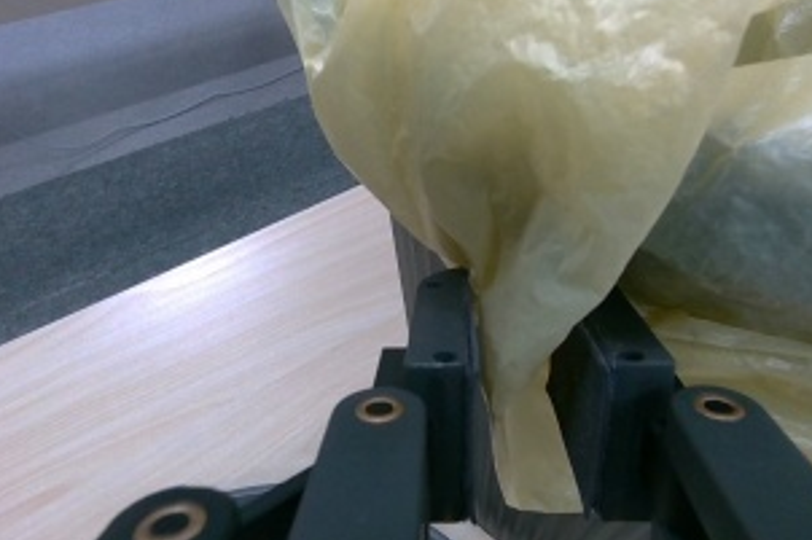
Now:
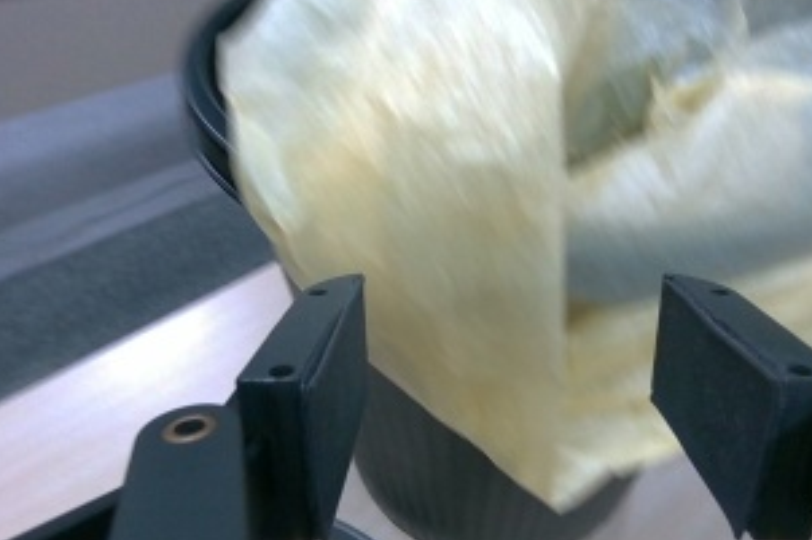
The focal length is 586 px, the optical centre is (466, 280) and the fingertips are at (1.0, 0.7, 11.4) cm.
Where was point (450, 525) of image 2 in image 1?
[551, 539]
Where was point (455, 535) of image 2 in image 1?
out of view
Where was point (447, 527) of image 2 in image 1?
[542, 537]
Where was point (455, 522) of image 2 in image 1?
[553, 534]
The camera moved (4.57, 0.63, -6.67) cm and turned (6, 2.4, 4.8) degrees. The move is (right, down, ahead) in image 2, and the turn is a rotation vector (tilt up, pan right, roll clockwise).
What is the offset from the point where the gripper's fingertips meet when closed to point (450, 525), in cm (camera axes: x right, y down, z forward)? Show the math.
Same point in image 1: (551, 539)
Lens distortion: small
Corrected for the turn = (551, 539) rotated by (-6, -2.4, -4.8) degrees = (555, 607)
Disparity in x = 555 - 450 = 105 px
Pixels from centre = 555 - 466 = 89 px
Depth = (focal length × move right - pixels from centre × move ahead) / disparity = (586 × 4.57 - 89 × (-6.67)) / 105 = (2678.02 - (-593.63)) / 105 = 3271.65 / 105 = 31.2 cm
Right of the camera = (x - centre x) × depth / focal length = (450 - 466) × 31.2 / 586 = -0.9 cm
Down from the camera = (y - centre y) × depth / focal length = (525 - 280) × 31.2 / 586 = 13.0 cm
From the fingertips = (right, down, depth) - fingertips = (-0.9, 13.0, 31.2) - (1.0, 0.7, 11.4) = (-1.9, 12.3, 19.8) cm
Would the fingertips close on that exact spot? no
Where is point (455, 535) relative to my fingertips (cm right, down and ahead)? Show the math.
Same point in image 1: out of view, so can't triangulate
Depth by eye ≈ 31.7 cm
Right of the camera = (x - centre x) × depth / focal length = (455 - 466) × 31.7 / 586 = -0.6 cm
Down from the camera = (y - centre y) × depth / focal length = (535 - 280) × 31.7 / 586 = 13.8 cm
From the fingertips = (right, down, depth) - fingertips = (-0.6, 13.8, 31.7) - (1.0, 0.7, 11.4) = (-1.6, 13.1, 20.3) cm
Would the fingertips close on that exact spot? no
